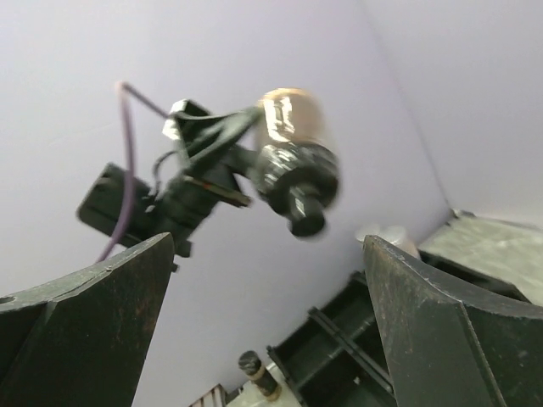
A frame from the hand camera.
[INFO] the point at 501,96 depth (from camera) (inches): 22.3
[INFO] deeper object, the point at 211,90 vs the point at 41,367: point at 211,90
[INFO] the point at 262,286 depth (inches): 29.2
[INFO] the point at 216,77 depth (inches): 24.7
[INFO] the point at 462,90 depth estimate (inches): 24.7
